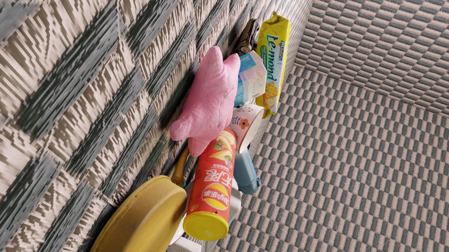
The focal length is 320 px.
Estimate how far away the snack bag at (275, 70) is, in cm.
80.0
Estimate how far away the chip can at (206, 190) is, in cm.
57.5
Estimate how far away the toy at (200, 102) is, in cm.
53.9
